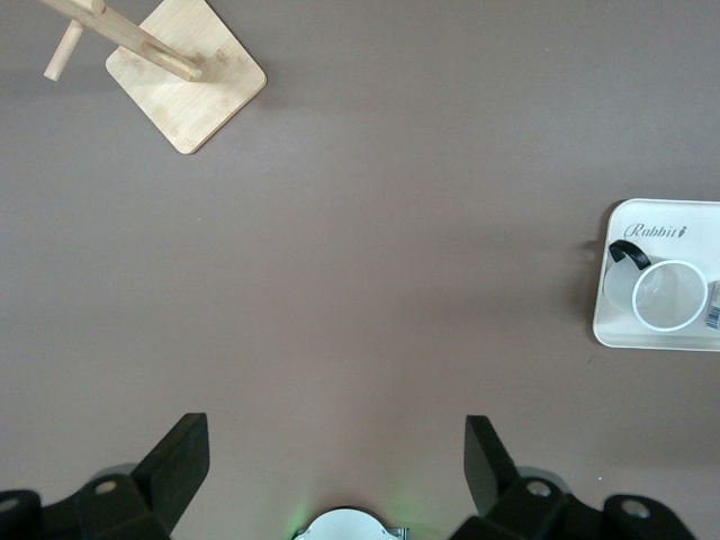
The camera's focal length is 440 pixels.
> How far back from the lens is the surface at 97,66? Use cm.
59.1 centimetres
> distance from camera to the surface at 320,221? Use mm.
628 millimetres
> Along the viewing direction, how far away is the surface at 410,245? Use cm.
63.3 centimetres
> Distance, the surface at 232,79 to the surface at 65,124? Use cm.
24.9 centimetres
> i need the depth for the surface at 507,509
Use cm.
9.9 centimetres
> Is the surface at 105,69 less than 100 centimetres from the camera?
yes
